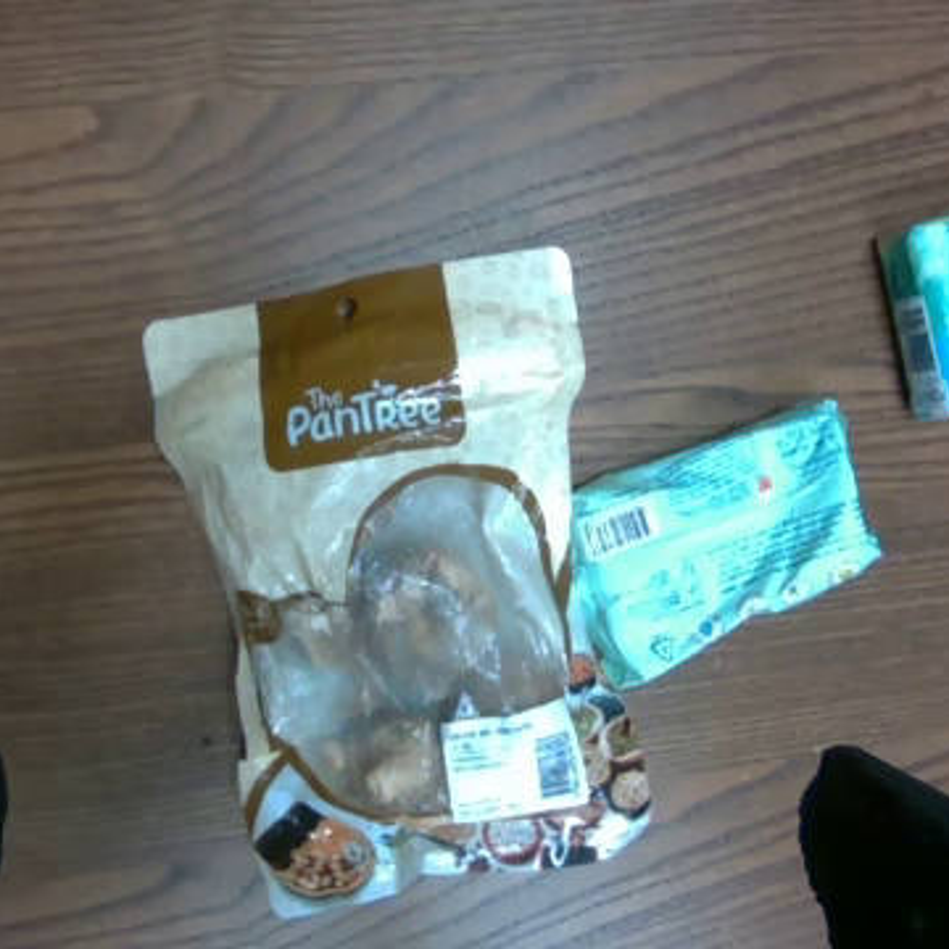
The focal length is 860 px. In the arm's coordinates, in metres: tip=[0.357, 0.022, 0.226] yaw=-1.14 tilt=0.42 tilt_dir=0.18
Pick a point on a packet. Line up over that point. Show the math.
Packet: pixel (362, 399)
Spot straight below the gripper: (331, 546)
Gap right in the image ≈ 0.010 m
Gap up in the image ≈ 0.050 m
Image right, in the arm's axes = (cos(yaw), sin(yaw)) = (cos(-1.14), sin(-1.14)) = (0.418, -0.909)
Image up, in the arm's axes = (-sin(yaw), cos(yaw)) = (0.909, 0.418)
Move = gap right · image right + gap up · image up = 0.010 · (0.418, -0.909) + 0.050 · (0.909, 0.418) = (0.050, 0.012) m
Goal = tip + move = (0.357, 0.022) + (0.050, 0.012) = (0.407, 0.034) m
Distance to move = √(0.050² + 0.012²) = 0.051 m
Lined up to begin with (within 0.02 m)? 0.051 ≥ 0.02, so no
